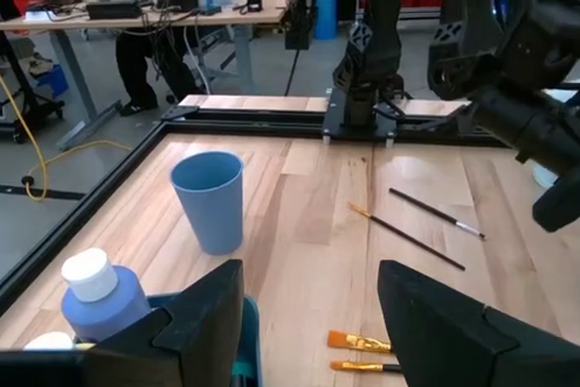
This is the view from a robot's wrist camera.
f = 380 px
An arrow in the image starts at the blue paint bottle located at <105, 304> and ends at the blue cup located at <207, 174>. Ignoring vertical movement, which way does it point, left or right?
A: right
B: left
A
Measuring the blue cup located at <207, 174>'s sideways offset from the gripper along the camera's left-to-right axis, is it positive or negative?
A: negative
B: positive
A
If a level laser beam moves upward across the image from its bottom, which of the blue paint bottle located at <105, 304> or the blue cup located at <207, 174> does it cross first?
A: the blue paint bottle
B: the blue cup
A
